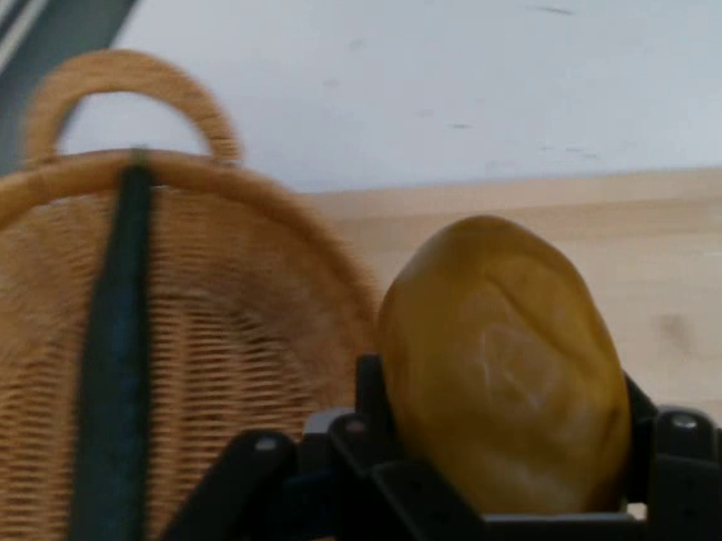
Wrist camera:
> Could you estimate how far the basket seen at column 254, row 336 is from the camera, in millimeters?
About 400 mm.
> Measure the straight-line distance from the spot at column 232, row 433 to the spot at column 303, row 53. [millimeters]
About 280 mm.
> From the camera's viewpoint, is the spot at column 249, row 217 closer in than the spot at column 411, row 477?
No.
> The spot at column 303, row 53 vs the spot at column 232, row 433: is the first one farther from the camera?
Yes.
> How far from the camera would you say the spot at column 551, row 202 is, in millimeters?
About 459 mm.
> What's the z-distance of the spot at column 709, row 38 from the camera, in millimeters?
About 520 mm.
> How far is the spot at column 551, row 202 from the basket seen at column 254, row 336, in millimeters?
About 194 mm.
